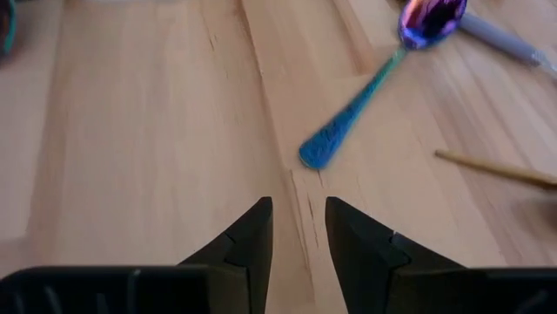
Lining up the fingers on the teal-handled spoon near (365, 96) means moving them 5 centimeters to the right and 3 centimeters up.
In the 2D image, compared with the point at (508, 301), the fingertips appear higher.
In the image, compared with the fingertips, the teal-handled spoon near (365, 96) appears higher.
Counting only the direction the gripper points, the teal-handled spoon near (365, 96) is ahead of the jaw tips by 11 centimeters.
